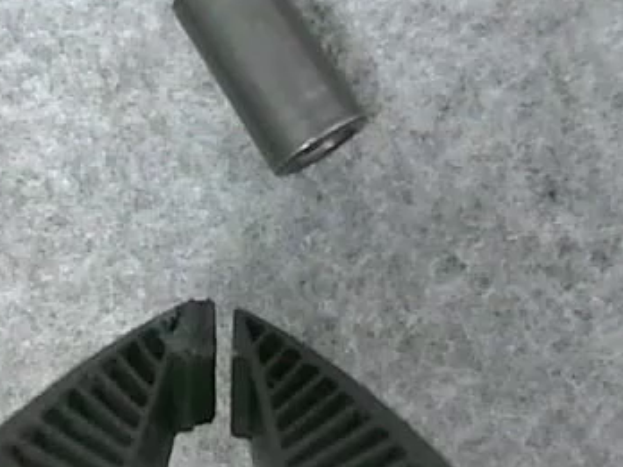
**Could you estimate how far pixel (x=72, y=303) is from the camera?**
The camera is 14 cm from pixel (x=72, y=303).

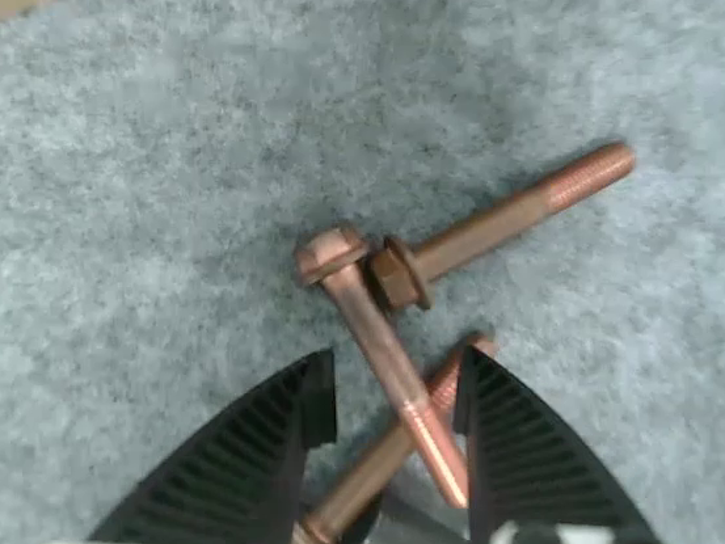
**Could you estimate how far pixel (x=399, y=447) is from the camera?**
The camera is 15 cm from pixel (x=399, y=447).

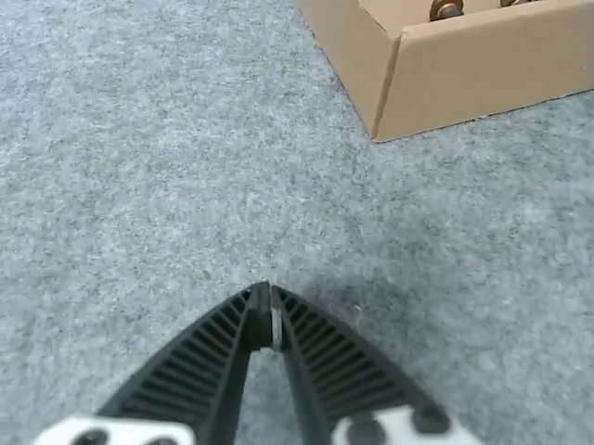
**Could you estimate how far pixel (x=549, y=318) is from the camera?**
The camera is 18 cm from pixel (x=549, y=318).

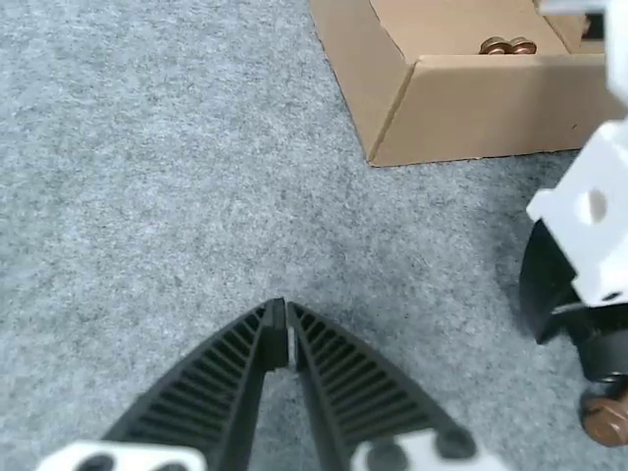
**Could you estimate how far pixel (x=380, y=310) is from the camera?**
The camera is 20 cm from pixel (x=380, y=310).

